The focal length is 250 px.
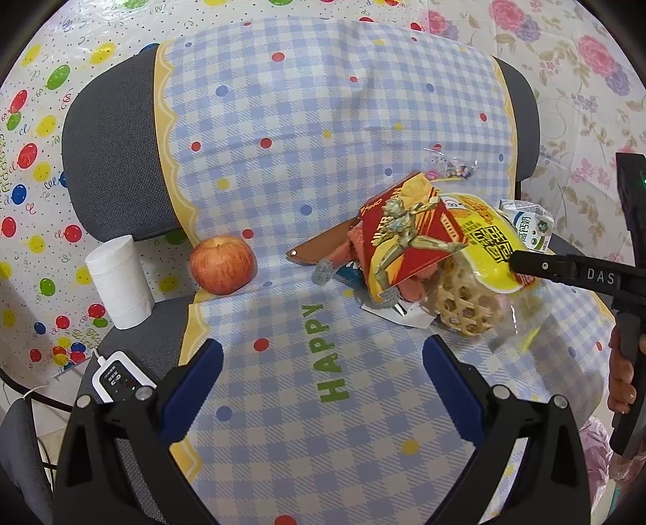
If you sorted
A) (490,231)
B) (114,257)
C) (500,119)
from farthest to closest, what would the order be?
(500,119), (114,257), (490,231)

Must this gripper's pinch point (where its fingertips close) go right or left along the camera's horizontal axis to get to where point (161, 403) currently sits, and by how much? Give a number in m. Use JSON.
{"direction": "left", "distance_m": 0.051}

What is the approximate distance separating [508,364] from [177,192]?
15.67 inches

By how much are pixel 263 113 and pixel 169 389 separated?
10.90 inches

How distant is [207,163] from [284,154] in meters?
0.092

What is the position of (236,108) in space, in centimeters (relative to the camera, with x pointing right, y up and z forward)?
(-9.8, 18.6, 22.6)

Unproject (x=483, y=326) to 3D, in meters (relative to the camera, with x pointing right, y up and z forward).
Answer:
(0.137, -0.046, 0.176)

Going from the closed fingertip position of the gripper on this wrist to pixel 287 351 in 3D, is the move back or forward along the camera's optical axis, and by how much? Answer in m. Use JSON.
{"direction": "forward", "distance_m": 0.090}

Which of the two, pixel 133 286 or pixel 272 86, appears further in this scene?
pixel 133 286

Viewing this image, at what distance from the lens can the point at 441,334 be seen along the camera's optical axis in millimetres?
211

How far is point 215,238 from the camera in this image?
0.980 ft

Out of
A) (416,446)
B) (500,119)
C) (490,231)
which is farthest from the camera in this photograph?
(500,119)

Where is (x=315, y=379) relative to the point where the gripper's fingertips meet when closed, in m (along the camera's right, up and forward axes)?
(-0.005, -0.054, 0.064)

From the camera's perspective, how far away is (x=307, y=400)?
181mm

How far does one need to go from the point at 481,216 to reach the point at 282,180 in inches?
8.77

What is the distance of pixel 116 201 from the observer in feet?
0.752

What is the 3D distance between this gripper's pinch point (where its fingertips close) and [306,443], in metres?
0.094

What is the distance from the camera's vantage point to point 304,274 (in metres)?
0.310

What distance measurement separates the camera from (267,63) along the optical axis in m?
0.209

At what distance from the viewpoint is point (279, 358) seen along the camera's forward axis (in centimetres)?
21.6

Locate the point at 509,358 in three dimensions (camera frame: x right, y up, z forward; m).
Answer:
(0.174, -0.080, 0.173)

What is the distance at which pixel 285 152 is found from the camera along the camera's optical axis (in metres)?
0.262

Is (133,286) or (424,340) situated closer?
(424,340)

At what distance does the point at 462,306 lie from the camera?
180 mm

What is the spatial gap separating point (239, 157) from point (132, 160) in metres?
0.142

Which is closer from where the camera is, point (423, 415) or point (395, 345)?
point (423, 415)

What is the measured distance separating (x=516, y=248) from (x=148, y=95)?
1.402 feet
